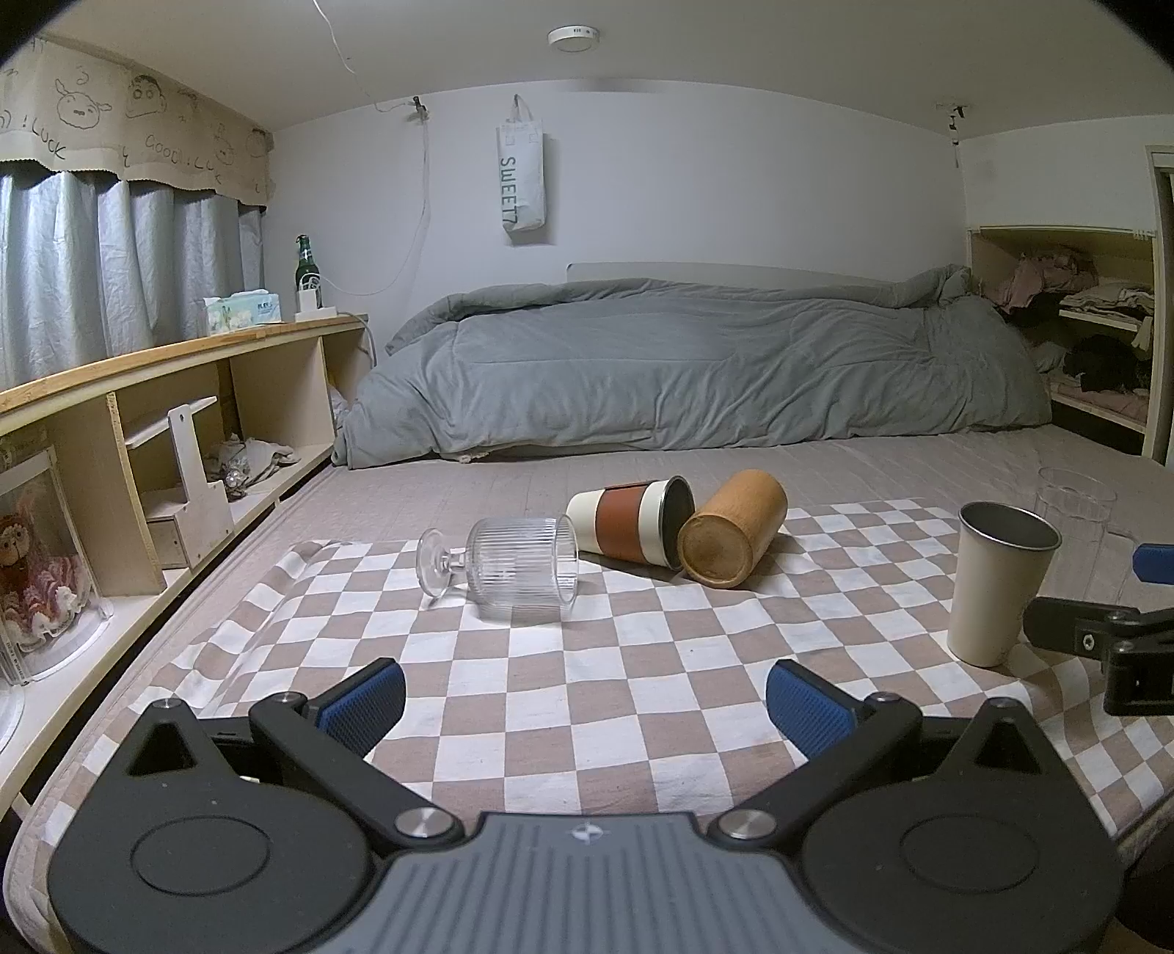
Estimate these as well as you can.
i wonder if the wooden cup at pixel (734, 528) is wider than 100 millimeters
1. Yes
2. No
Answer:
2
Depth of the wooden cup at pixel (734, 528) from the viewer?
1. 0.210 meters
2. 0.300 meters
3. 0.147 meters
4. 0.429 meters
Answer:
4
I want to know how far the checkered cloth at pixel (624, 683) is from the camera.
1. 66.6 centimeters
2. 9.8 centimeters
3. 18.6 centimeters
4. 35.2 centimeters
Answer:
4
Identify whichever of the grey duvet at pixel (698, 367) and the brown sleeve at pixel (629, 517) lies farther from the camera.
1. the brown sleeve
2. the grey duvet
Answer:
2
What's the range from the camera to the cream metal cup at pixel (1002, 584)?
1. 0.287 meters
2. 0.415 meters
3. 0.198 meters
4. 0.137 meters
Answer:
1
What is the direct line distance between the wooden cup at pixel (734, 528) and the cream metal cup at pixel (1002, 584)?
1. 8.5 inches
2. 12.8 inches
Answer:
1
